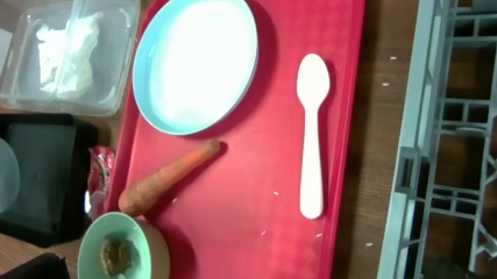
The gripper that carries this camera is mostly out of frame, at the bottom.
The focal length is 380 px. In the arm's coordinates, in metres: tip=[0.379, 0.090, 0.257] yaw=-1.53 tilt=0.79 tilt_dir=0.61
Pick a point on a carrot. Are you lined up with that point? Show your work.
Carrot: pixel (139, 198)
Spot straight below the gripper: (391, 235)
Error right in the picture ≈ -0.267 m
Error up in the picture ≈ 0.035 m
Picture right, in the arm's axes = (cos(yaw), sin(yaw)) = (cos(-1.53), sin(-1.53)) = (0.041, -0.999)
Picture up, in the arm's axes = (-sin(yaw), cos(yaw)) = (0.999, 0.041)
Move = error right × picture right + error up × picture up = -0.267 × (0.041, -0.999) + 0.035 × (0.999, 0.041) = (0.024, 0.268) m
New position = tip + move = (0.379, 0.090) + (0.024, 0.268) = (0.403, 0.358) m
Length of the move = √(0.024² + 0.268²) = 0.269 m
Lined up (within 0.02 m)? 0.269 ≥ 0.02, so no
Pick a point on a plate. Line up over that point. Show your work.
Plate: pixel (196, 55)
Spot straight below the gripper: (391, 235)
Error right in the picture ≈ -0.213 m
Error up in the picture ≈ 0.210 m
Picture right, in the arm's axes = (cos(yaw), sin(yaw)) = (cos(-1.53), sin(-1.53)) = (0.041, -0.999)
Picture up, in the arm's axes = (-sin(yaw), cos(yaw)) = (0.999, 0.041)
Move = error right × picture right + error up × picture up = -0.213 × (0.041, -0.999) + 0.210 × (0.999, 0.041) = (0.201, 0.221) m
New position = tip + move = (0.379, 0.090) + (0.201, 0.221) = (0.580, 0.311) m
Length of the move = √(0.201² + 0.221²) = 0.299 m
Lined up already (within 0.02 m)? 0.299 ≥ 0.02, so no
